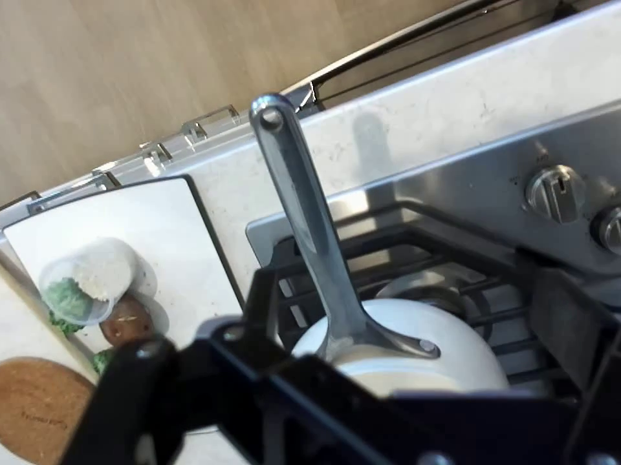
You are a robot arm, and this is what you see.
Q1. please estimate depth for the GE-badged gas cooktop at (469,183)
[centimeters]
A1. 40.4 cm

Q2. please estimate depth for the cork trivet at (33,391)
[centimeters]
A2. 57.5 cm

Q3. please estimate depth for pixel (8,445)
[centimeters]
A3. 62.0 cm

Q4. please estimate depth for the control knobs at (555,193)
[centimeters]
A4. 38.0 cm

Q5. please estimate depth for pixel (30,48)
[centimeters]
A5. 138.1 cm

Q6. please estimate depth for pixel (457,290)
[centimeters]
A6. 40.9 cm

